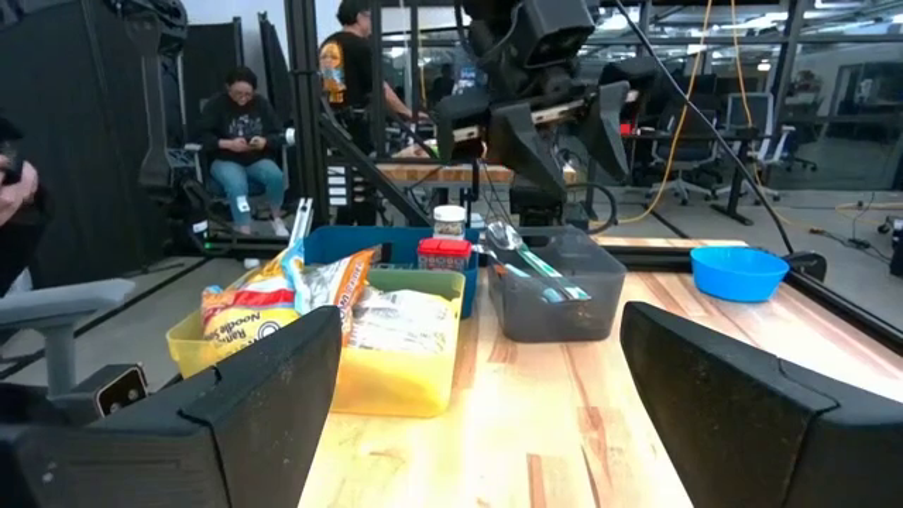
Counting only the direction the gripper points, the packets at x=270, y=305 is ahead of the jaw tips by 0.244 m.
Measured against the claw, the bins at x=411, y=378 lies left.
In the gripper's camera frame, the direction toward the bins at x=411, y=378 is down.
The left/right gap between the gripper fingers and the packets at x=270, y=305 measures 0.159 m left.
Counting only the direction the gripper points, the bins at x=411, y=378 is ahead of the jaw tips by 0.213 m.
